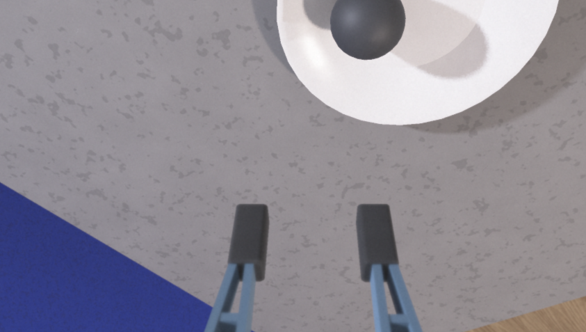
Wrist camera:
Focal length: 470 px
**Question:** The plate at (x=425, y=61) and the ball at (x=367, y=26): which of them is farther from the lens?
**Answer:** the plate

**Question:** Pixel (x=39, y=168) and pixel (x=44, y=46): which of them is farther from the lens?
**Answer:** pixel (x=39, y=168)

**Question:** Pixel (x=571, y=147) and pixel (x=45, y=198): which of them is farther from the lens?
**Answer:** pixel (x=45, y=198)

